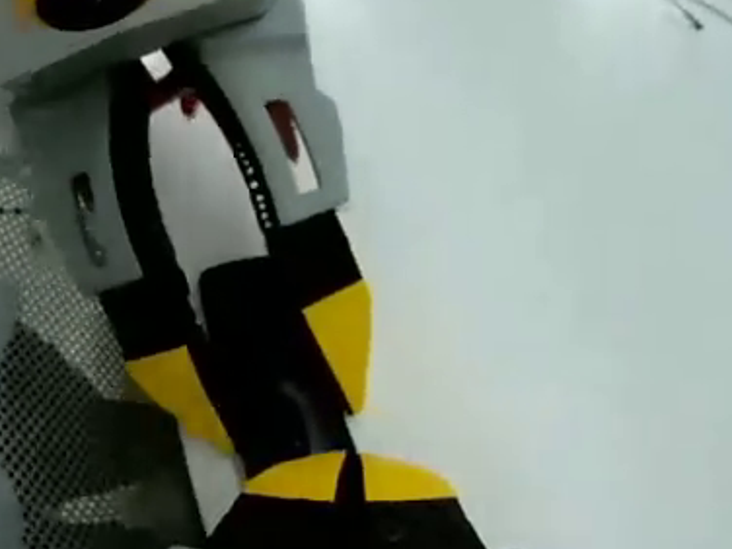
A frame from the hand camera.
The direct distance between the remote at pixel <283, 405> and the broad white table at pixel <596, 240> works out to 6.3 inches.
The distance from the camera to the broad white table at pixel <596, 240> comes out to 7.0 inches.
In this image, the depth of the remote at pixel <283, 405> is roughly 4.8 inches.
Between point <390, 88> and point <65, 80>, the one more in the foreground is point <65, 80>.
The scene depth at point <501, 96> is 8.7 inches.
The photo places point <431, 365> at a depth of 6.0 inches.
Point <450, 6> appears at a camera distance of 10.8 inches.
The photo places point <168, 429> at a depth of 5.4 inches.
